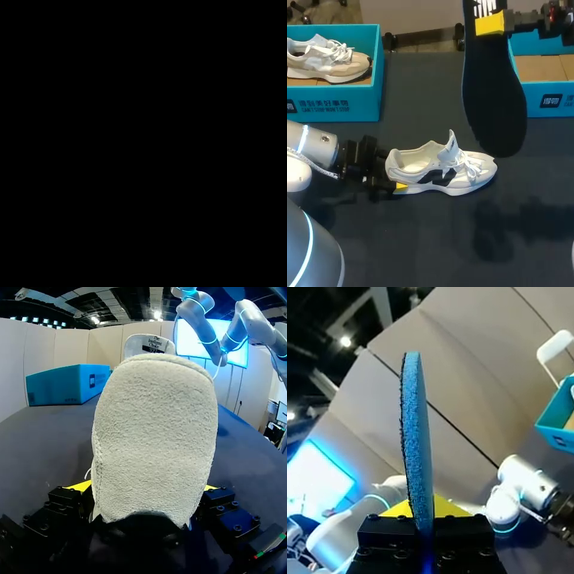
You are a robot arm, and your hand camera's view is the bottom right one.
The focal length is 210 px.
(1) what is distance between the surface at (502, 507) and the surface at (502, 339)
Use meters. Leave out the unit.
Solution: 1.73
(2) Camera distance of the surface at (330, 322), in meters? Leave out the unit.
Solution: 4.56
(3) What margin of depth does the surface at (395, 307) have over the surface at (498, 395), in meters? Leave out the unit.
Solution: 3.32
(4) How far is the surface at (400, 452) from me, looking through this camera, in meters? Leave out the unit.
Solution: 1.95
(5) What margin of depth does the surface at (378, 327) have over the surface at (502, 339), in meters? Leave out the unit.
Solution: 3.53
